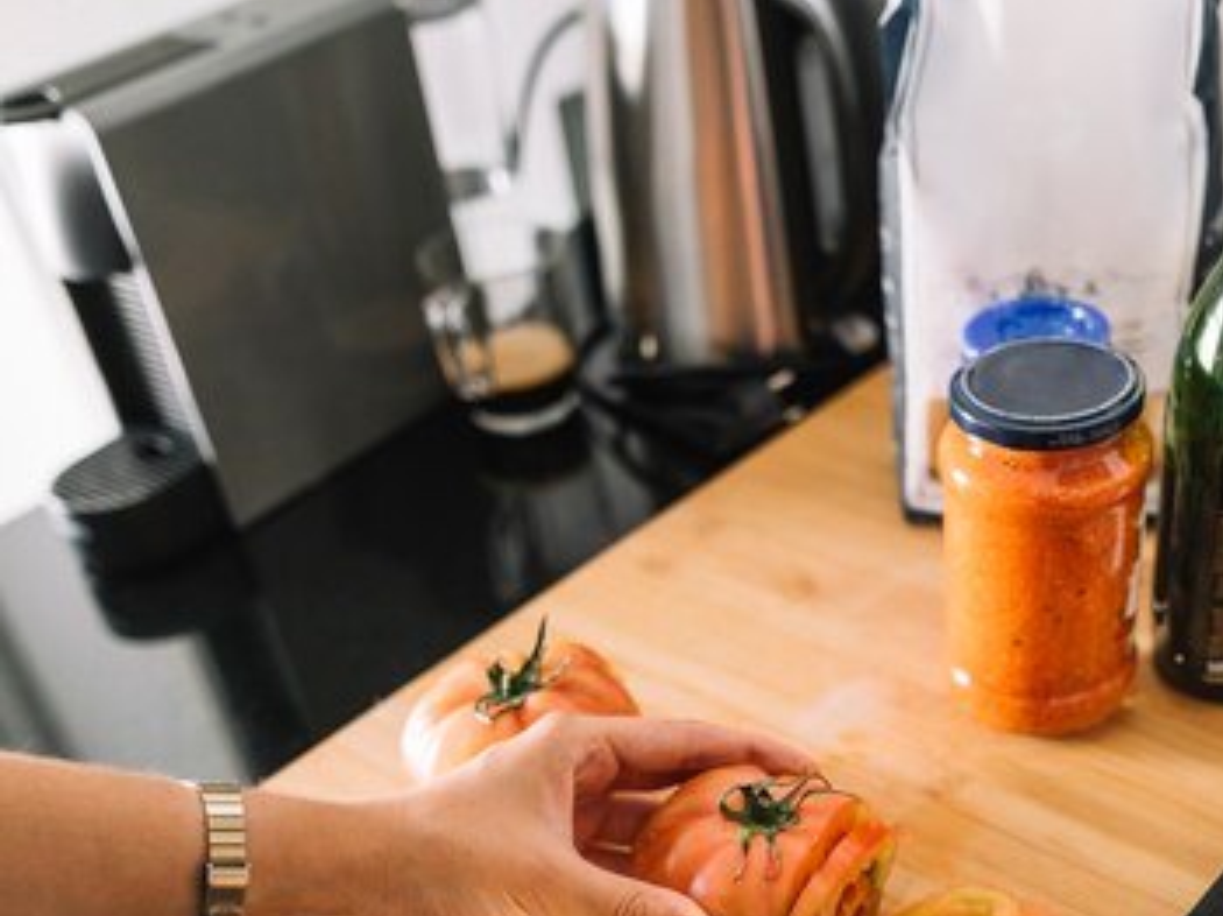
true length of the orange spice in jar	0.140 metres
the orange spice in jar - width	0.070 metres
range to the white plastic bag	0.926 metres
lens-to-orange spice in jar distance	0.841 metres
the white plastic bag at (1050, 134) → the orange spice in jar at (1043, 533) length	0.187 metres
